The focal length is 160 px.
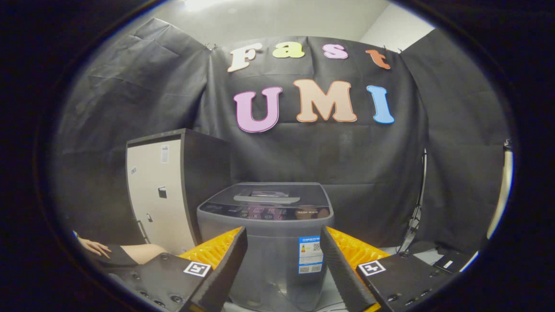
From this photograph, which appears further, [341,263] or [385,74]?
[385,74]

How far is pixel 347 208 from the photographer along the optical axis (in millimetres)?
727

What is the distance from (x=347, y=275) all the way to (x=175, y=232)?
1.599ft

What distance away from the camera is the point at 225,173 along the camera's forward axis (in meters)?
0.599

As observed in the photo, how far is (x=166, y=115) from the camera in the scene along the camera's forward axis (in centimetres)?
69.8

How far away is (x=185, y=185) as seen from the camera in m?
0.346

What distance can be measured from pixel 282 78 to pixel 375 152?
0.707 metres

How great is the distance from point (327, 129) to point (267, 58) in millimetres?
689

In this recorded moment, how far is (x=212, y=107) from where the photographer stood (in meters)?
0.882

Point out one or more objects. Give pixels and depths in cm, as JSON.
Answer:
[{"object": "closed washing machine", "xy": [269, 228], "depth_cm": 30.3}]

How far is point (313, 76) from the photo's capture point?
0.792 m

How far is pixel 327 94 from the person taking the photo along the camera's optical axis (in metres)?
0.771

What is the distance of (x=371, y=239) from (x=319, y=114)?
91.2 cm

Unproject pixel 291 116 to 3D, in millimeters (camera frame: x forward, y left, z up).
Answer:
(799, -70, 239)

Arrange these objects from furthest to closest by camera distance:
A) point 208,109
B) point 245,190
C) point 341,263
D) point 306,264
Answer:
point 208,109, point 245,190, point 306,264, point 341,263

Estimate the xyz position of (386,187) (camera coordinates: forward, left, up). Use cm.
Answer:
(70.5, -61.1, -19.0)

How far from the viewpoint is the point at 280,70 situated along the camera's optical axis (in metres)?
0.827

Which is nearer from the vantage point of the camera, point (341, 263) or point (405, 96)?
point (341, 263)
